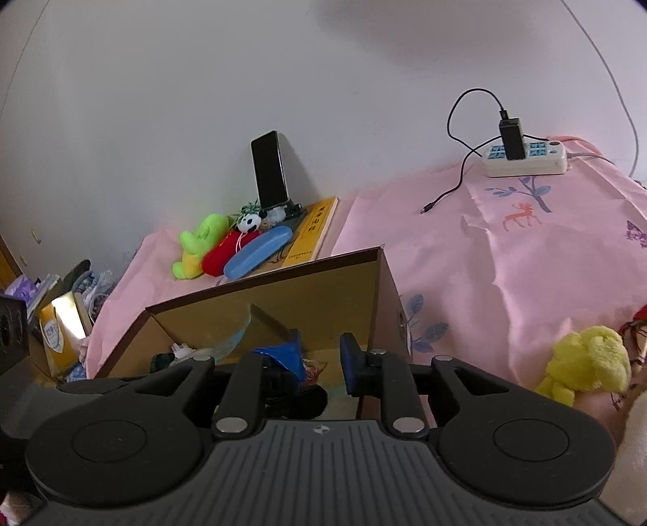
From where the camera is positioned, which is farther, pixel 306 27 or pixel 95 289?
pixel 95 289

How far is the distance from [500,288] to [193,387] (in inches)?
11.45

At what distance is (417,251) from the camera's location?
393 millimetres

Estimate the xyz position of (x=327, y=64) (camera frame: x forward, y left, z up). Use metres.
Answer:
(0.500, -0.007, 0.390)

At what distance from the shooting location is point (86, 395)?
119 mm

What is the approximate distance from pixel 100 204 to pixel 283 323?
943 millimetres

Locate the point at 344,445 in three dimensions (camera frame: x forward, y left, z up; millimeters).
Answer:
(51, -4, -35)

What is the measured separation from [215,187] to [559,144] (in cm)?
77.2

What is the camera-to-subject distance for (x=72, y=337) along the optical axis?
1.984ft

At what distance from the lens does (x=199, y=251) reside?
64.0cm

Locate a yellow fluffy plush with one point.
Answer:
(586,364)

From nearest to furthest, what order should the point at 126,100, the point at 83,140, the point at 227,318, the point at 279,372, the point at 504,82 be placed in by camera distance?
the point at 279,372 → the point at 227,318 → the point at 504,82 → the point at 126,100 → the point at 83,140

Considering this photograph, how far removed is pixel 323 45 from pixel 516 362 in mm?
596

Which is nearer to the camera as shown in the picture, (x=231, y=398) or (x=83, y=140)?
(x=231, y=398)

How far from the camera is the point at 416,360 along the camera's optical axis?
26.2 cm

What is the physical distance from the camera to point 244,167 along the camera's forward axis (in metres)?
0.668

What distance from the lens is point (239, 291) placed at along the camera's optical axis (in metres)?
0.299

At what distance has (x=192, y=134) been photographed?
0.640 meters
